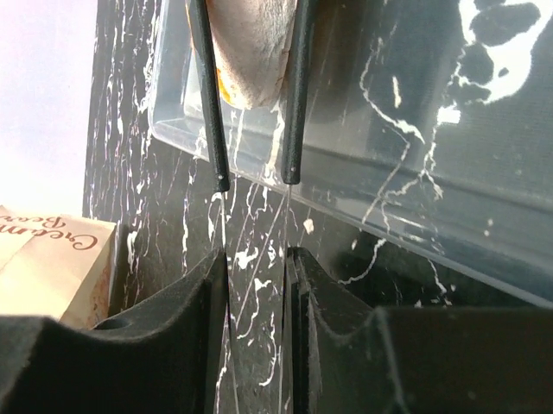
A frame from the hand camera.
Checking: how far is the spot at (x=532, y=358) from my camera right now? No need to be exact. It's 0.03 meters away.
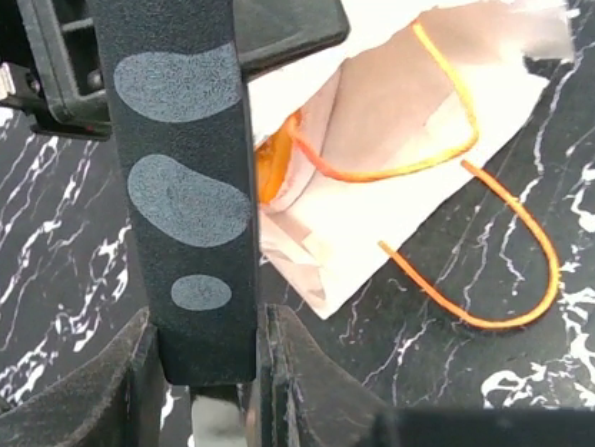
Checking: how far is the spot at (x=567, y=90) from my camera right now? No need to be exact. It's 0.40 meters away.
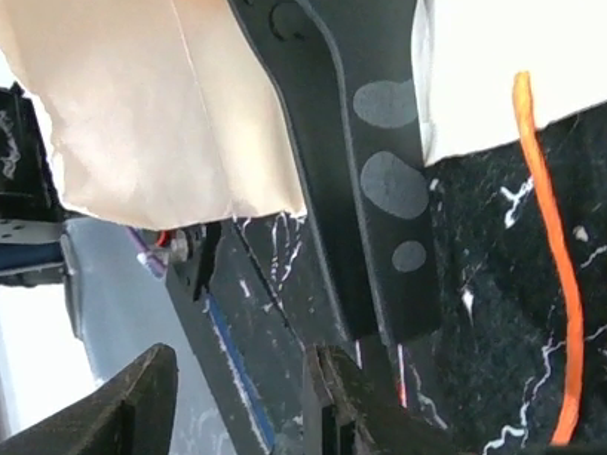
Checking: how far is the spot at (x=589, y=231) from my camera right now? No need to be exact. It's 0.14 meters away.
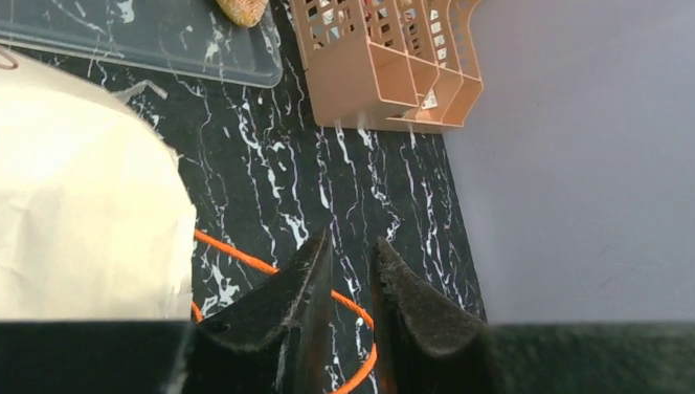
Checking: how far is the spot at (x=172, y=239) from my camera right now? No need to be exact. It's 0.19 meters away.
